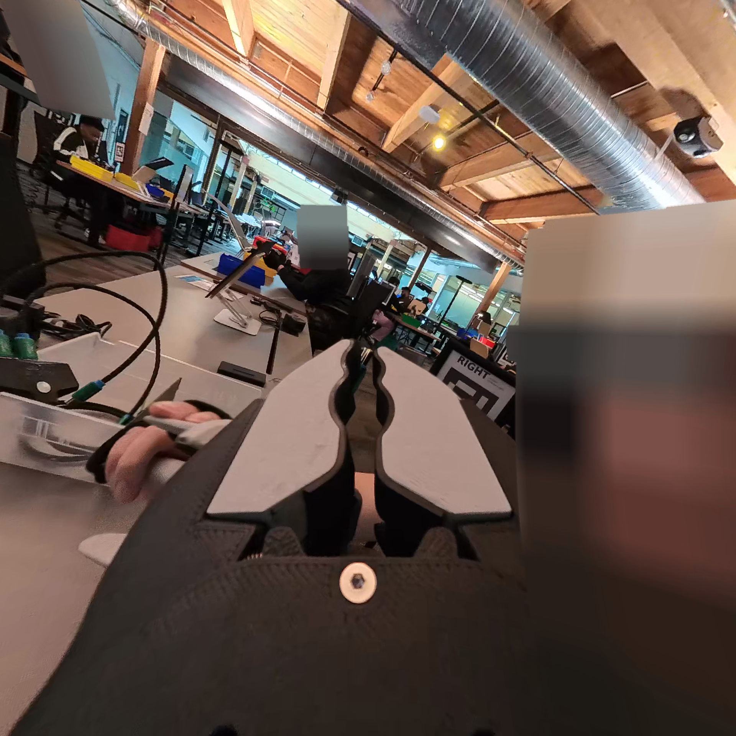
The camera depth at pixel [449, 52] is 2.0m.
In this image, the depth of pixel [143, 196] is roughly 3.6m.
Looking through the camera, pixel [287, 36] is about 4.2m away.
Of pixel [690, 13] and pixel [426, 136], the one sitting further away is pixel [426, 136].
By my estimate, pixel [552, 71] is 2.0m from the camera.
The estimated distance from pixel [552, 71] to pixel [143, 196] is 4.1m.
